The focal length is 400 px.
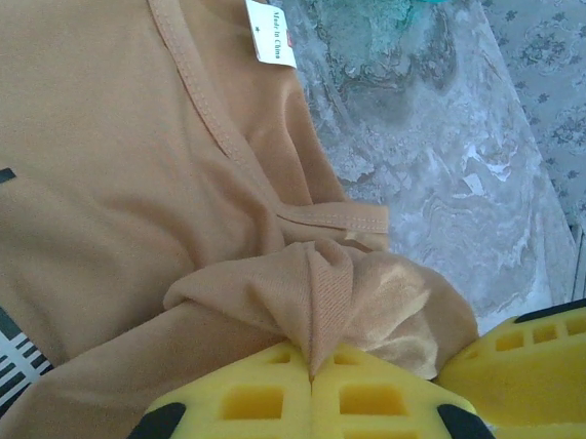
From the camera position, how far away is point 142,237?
13.0 centimetres

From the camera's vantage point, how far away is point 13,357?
0.105m

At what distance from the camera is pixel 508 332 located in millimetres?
144

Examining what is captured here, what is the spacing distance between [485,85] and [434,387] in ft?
1.358

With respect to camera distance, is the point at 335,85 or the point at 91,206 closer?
the point at 91,206

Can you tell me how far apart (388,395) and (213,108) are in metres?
0.127

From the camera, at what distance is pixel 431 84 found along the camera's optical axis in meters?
0.315

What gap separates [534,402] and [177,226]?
0.135 m

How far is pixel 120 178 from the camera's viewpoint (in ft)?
0.431

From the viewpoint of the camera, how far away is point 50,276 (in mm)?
113

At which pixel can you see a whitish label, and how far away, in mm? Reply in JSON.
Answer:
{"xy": [271, 32], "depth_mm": 176}

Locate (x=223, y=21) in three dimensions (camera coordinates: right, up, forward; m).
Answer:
(-0.030, 0.087, 0.174)

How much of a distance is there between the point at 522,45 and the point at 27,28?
55.3 cm

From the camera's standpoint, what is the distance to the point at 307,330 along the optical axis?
0.261 feet

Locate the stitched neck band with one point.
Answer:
(192, 68)

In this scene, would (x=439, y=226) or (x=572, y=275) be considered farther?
(x=572, y=275)

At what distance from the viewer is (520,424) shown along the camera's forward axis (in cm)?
13.8

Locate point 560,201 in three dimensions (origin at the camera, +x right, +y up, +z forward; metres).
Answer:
(0.384, 0.026, 0.561)

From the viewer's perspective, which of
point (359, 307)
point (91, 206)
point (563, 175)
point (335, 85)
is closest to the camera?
point (359, 307)
